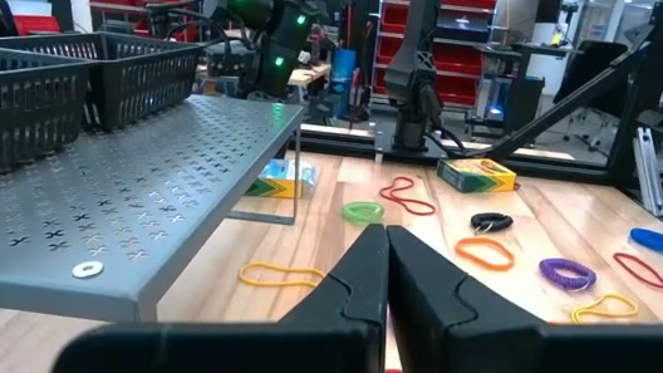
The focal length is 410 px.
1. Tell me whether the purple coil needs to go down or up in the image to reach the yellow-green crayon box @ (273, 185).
up
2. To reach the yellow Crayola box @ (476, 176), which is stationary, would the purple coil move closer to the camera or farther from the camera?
farther
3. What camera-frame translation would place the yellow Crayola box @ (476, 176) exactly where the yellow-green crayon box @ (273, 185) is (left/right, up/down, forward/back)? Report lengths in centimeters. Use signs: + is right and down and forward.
(-28.8, +1.1, -8.2)
